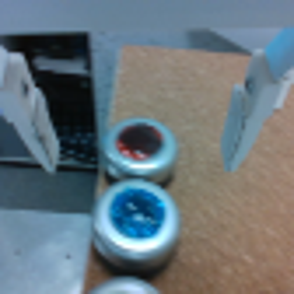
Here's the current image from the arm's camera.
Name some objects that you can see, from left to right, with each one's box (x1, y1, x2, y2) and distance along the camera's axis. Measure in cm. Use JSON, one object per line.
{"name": "round silver tin", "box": [94, 178, 178, 273], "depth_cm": 26.9}
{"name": "round silver tin", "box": [105, 119, 178, 182], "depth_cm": 32.1}

